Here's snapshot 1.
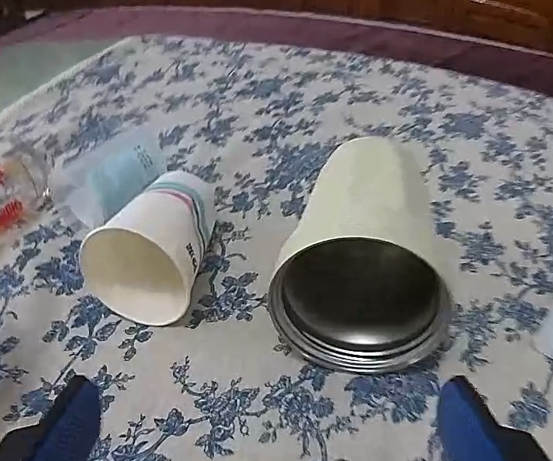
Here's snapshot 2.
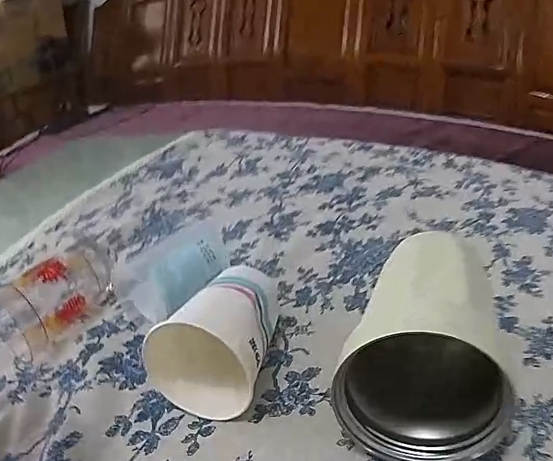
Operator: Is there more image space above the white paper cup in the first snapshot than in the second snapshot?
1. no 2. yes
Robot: 1.
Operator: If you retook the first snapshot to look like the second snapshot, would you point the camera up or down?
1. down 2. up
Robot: 2.
